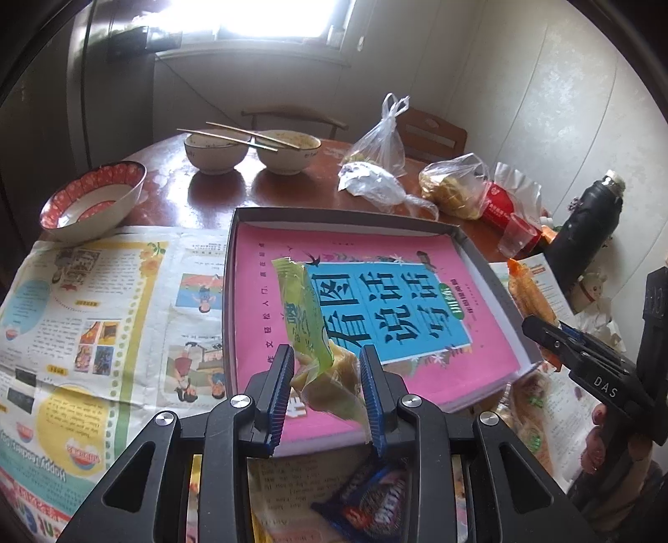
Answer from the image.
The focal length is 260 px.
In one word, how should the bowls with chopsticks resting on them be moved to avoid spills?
Slowly
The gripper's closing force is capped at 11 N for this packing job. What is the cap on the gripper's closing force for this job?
11 N
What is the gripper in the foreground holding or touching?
Its jaws are around a green and clear snack packet.
How far away does the spot at (376, 301) sit from the point where this was shot?
About 242 mm from the camera.
Looking at this photo, what's the depth of the blue wrapper at (372, 501)?
Somewhere near 115 mm.
Say the depth of the spot at (248, 217).
I'd estimate 256 mm.
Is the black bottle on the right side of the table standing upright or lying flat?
Standing upright
Is the green snack packet at (309, 330) nearer to the point the photo was taken from than the spot at (181, 105)?
yes
